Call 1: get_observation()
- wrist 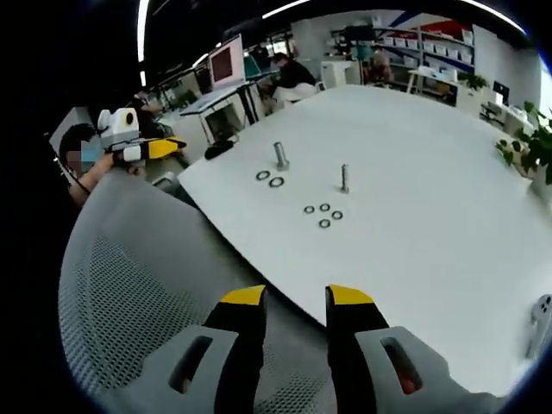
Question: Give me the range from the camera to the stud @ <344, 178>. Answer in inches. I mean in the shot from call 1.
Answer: 12.5

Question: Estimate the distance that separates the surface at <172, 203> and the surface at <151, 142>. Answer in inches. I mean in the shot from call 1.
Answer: 6.8

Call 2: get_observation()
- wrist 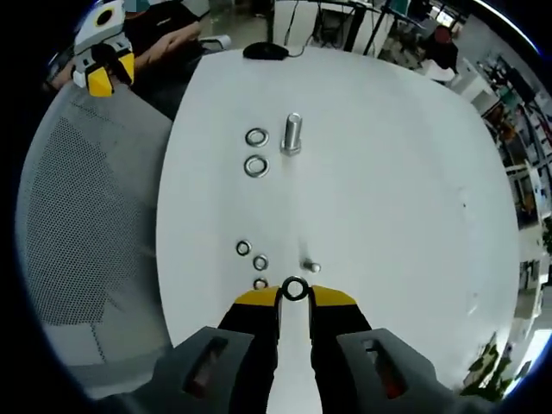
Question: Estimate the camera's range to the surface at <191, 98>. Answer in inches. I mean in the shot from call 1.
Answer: 113.6

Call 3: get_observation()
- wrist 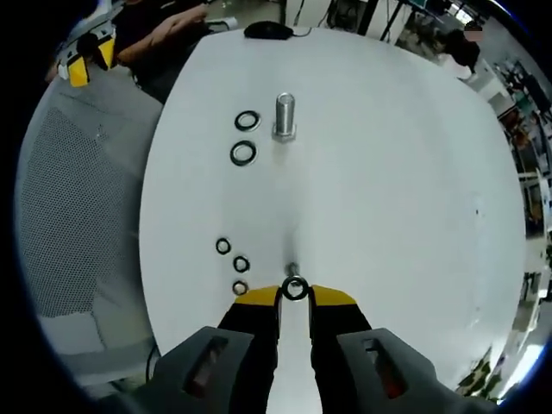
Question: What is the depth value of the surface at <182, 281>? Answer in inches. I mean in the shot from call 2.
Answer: 8.1

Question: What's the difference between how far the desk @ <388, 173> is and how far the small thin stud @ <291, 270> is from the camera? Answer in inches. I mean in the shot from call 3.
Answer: 1.2

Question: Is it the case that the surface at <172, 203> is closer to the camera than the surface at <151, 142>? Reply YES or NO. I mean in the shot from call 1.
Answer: NO

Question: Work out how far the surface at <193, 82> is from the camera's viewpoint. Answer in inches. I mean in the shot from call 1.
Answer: 144.6

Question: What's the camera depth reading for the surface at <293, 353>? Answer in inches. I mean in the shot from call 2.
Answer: 7.4

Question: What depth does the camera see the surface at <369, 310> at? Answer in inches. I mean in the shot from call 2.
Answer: 8.3

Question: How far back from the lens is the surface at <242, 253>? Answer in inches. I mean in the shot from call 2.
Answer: 8.7

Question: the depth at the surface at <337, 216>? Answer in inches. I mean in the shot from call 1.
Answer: 12.1

